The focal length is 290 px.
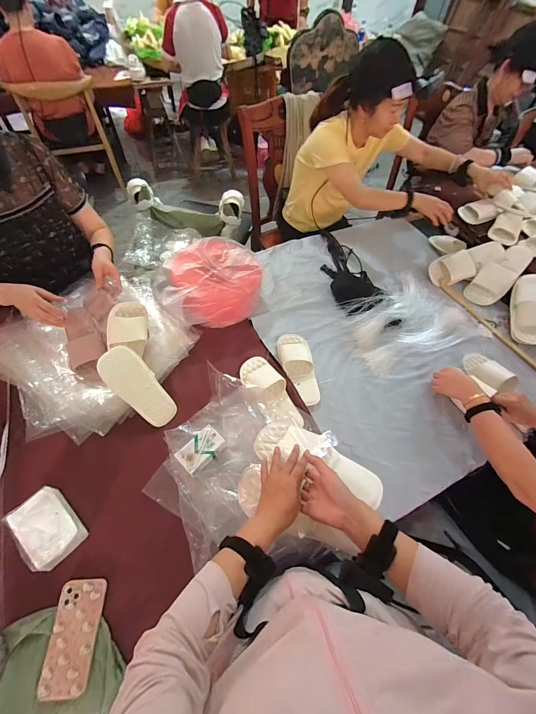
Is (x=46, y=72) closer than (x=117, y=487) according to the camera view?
No

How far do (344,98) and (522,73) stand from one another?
2.315 feet

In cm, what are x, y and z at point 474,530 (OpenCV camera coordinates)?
(54.8, 46.1, 76.4)

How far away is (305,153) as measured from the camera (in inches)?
42.75

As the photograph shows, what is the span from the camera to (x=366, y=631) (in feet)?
0.840

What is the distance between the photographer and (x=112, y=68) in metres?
1.855

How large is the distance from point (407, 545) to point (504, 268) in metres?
0.990

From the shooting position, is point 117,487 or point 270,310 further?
point 270,310

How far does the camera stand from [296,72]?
4.910ft

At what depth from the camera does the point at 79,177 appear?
2.090m

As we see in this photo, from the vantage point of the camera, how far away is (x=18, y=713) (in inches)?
18.62

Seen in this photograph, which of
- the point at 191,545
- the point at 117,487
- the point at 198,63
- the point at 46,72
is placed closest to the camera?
the point at 191,545

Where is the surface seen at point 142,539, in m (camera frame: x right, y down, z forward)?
(-0.267, 0.387, 0.611)

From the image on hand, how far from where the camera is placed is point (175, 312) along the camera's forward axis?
0.817m

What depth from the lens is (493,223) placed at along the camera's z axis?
1028mm

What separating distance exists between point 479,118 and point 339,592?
1.715 metres

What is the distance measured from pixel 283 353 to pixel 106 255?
601 millimetres

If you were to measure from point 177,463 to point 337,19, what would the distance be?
80.73 inches

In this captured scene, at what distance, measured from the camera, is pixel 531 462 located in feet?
1.938

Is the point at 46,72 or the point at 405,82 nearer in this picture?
the point at 405,82

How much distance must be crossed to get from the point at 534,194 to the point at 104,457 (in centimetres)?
163.6

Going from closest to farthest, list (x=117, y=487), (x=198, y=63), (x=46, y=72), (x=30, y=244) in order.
(x=117, y=487) → (x=30, y=244) → (x=46, y=72) → (x=198, y=63)

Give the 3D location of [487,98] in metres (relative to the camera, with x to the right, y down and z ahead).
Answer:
(0.861, -1.017, 1.128)
